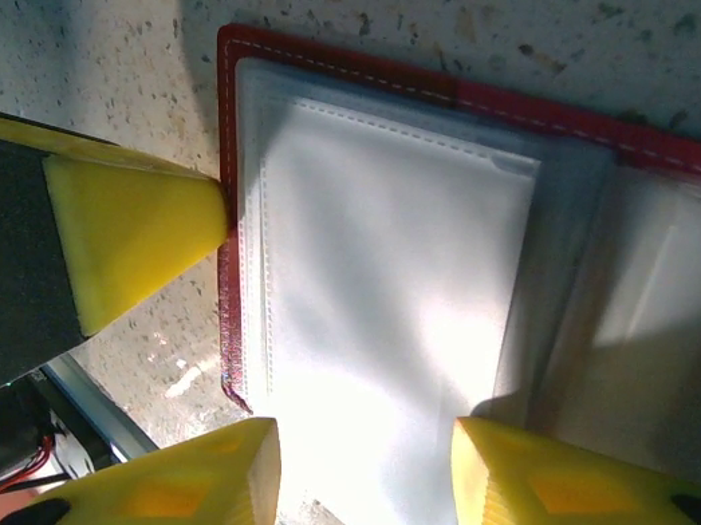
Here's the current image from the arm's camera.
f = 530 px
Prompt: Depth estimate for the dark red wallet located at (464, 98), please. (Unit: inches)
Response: 3.1 inches

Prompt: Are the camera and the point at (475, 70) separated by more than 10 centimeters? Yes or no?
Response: no

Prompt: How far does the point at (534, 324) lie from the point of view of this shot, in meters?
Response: 0.079 meters

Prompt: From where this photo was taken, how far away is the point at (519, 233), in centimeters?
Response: 7.4 centimeters

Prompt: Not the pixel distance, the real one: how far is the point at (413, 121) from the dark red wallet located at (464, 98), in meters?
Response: 0.009 meters

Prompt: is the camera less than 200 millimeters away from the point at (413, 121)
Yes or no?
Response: yes

